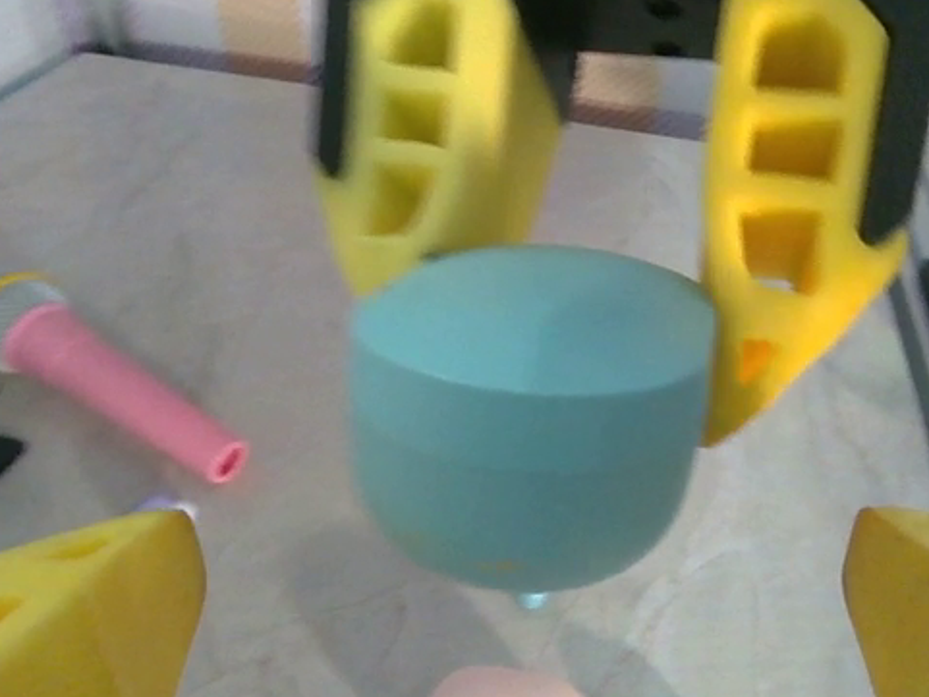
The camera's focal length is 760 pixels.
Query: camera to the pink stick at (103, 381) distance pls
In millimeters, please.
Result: Looks like 357 mm.
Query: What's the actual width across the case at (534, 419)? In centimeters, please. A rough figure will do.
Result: Best guess: 4 cm.
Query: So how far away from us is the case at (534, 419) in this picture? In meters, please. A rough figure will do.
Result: The case at (534, 419) sits about 0.07 m away.
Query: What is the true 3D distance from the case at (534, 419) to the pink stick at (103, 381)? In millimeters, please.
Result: Just about 355 mm.
